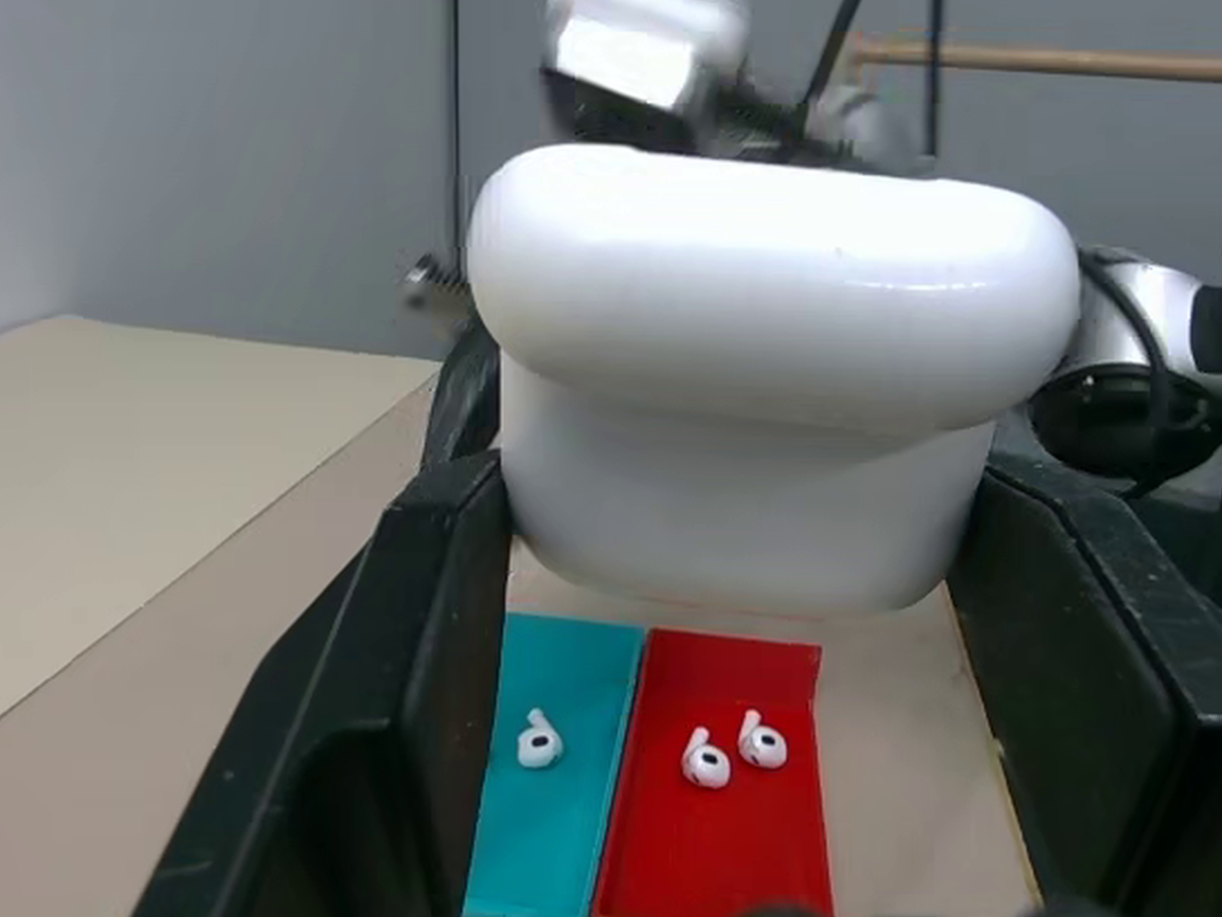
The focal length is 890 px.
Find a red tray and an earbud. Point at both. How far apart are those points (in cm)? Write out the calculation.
Red tray: at (695, 855), depth ≈ 28.5 cm
Earbud: at (704, 763), depth ≈ 31.3 cm
Gap across the image ≈ 2.0 cm
Depth gap = 31.3 - 28.5 = 2.8 cm
Total distance = sqrt(gap across the image^2 + depth gap^2) = sqrt(2.0^2 + 2.8^2) = 3.4 cm
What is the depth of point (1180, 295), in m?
0.333
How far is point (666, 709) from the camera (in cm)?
35.0
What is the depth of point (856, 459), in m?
0.084
